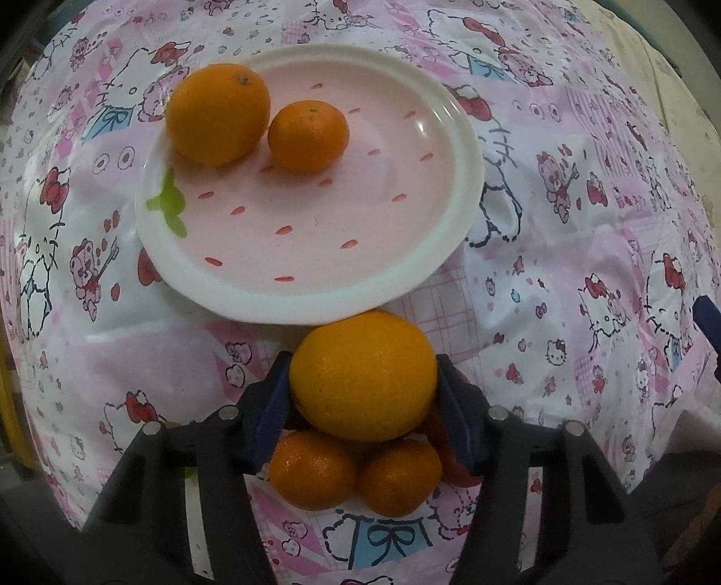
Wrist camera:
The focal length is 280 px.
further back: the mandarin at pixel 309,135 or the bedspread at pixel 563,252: bedspread
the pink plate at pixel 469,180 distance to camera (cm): 13.3
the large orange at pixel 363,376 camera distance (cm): 9.1
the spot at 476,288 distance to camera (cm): 14.4
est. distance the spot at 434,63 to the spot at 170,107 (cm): 20.0
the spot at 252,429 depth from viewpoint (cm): 7.0
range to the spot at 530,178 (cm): 15.3
